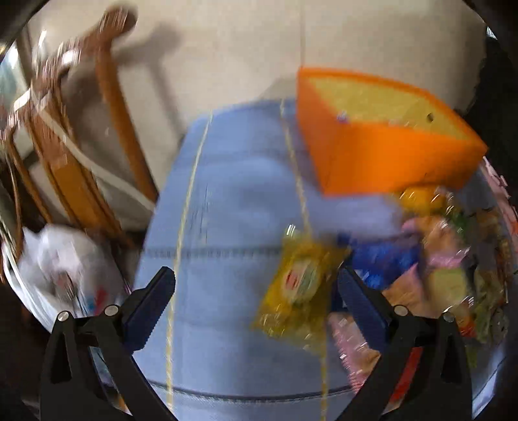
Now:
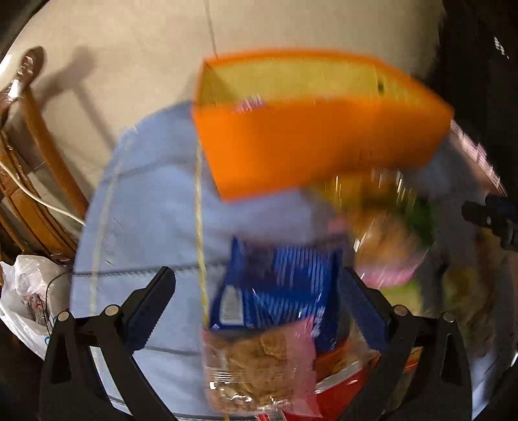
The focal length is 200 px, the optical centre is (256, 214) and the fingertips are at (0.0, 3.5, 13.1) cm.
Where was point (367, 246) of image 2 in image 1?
[431, 242]
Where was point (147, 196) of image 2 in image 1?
[241, 181]
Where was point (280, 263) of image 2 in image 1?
[383, 253]
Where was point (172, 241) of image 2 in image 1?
[275, 227]
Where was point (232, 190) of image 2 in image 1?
[337, 189]
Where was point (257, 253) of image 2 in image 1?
[367, 245]
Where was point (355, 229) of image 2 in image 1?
[422, 229]
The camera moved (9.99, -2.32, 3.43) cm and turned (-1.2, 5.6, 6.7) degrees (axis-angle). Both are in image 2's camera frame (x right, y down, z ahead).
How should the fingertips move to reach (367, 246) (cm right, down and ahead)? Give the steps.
In image 1: (431, 242)
Lens distortion: too large to triangulate
Estimated depth ≈ 14.9 cm
Right of the camera ≈ 9.4 cm
Down from the camera ≈ 2.7 cm
From the fingertips = (right, down, depth) - fingertips = (9.4, 2.7, 14.9) - (0.0, 3.5, 13.1) = (9.4, -0.8, 1.8) cm
If I closed now, would that point be between the fingertips? no
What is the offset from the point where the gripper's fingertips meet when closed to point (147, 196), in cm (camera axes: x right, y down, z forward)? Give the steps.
In image 1: (241, 181)
Lens distortion: too large to triangulate
Estimated depth ≈ 25.3 cm
Right of the camera ≈ -15.4 cm
Down from the camera ≈ -2.7 cm
From the fingertips = (right, down, depth) - fingertips = (-15.4, -2.7, 25.3) - (0.0, 3.5, 13.1) = (-15.4, -6.2, 12.2) cm
If I closed now, would that point be between the fingertips? no
